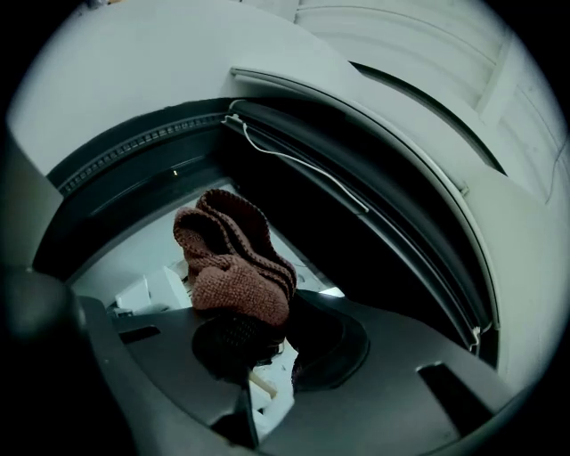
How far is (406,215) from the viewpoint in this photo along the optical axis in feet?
0.454

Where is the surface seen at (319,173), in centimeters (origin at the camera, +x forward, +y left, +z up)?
(18.2, -4.8, 7.4)

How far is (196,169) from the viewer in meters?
0.273

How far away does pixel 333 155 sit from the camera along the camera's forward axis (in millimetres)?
178

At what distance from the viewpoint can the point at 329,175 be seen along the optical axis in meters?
0.174

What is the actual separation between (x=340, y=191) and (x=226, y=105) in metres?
0.329

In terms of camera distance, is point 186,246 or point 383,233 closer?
point 186,246

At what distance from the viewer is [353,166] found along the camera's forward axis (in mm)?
169

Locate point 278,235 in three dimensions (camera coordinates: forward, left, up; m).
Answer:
(0.396, 0.021, -0.031)

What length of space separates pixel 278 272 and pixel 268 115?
296 mm

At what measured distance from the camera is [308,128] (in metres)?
0.201

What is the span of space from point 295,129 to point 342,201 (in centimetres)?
15.2

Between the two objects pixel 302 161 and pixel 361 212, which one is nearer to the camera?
pixel 361 212

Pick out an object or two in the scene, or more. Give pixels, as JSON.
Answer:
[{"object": "brown cloth", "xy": [233, 262]}]

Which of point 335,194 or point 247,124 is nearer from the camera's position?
point 335,194

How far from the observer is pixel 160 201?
0.842 ft

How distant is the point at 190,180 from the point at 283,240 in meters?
0.296

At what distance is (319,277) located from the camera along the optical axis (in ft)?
1.103
